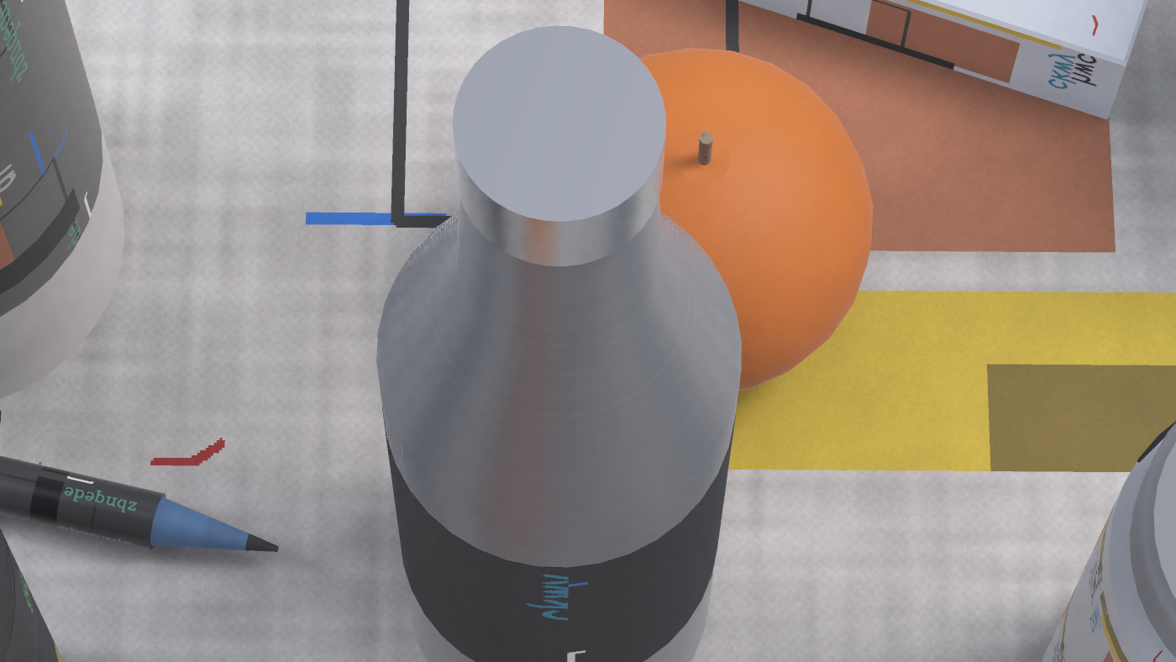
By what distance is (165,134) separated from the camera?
0.76 meters

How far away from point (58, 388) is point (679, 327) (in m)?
0.21

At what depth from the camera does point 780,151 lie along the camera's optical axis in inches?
27.44

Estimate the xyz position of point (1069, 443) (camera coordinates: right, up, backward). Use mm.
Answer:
(98, -23, -741)

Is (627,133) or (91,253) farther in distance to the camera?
(91,253)

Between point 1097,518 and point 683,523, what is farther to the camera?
point 1097,518

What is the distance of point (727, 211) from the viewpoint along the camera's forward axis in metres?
0.69

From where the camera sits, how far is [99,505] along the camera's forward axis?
2.373 ft

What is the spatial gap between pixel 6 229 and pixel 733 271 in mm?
136

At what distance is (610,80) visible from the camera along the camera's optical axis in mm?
516

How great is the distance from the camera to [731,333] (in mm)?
596

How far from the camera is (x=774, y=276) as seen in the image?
2.279ft

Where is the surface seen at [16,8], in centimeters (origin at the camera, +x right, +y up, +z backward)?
(-9.7, 5.5, -62.1)

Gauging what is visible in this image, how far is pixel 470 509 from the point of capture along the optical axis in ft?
1.95

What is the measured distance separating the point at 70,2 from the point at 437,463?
22.3cm

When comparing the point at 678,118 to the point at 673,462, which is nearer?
the point at 673,462

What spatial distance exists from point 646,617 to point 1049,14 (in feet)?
0.55
